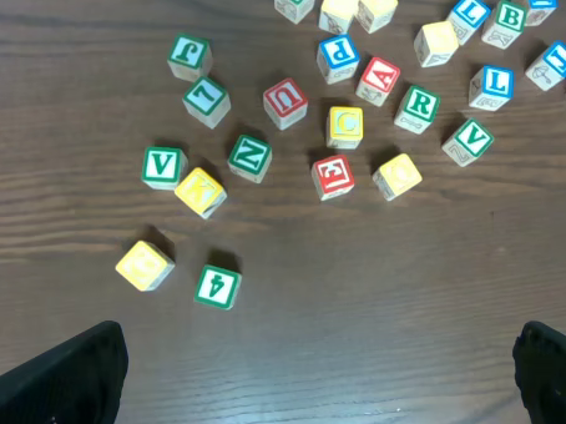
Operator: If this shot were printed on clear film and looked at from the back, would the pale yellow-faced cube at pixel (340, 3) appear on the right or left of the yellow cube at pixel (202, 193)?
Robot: left
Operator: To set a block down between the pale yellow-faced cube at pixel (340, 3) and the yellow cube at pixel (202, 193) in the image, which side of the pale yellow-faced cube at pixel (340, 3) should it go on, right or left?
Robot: left
